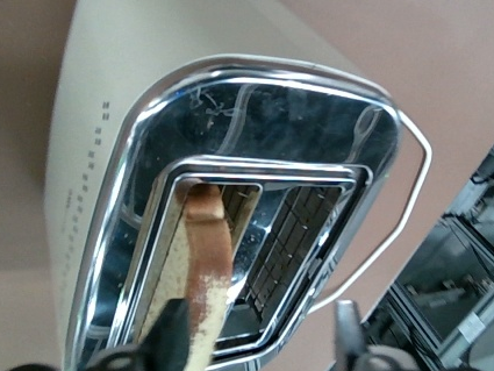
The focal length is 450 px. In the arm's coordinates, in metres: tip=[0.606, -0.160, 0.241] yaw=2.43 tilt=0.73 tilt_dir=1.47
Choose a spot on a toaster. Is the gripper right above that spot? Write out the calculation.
Toaster: pixel (194, 81)
Spot straight below the gripper: (215, 226)
Error right in the picture ≈ 0.005 m (measured in the arm's xy plane; from this camera angle, the point appears left of the landing spot)
Error up in the picture ≈ 0.065 m
Picture right, in the arm's axes = (cos(yaw), sin(yaw)) = (cos(2.43), sin(2.43)) = (-0.757, 0.653)
Picture up, in the arm's axes = (-sin(yaw), cos(yaw)) = (-0.653, -0.757)
Move = error right · picture right + error up · picture up = 0.005 · (-0.757, 0.653) + 0.065 · (-0.653, -0.757) = (-0.046, -0.046) m
New position = tip + move = (0.606, -0.160) + (-0.046, -0.046) = (0.560, -0.206) m
Length of the move = √((-0.046)² + (-0.046)²) = 0.065 m
Lined up (within 0.02 m)? 0.065 ≥ 0.02, so no
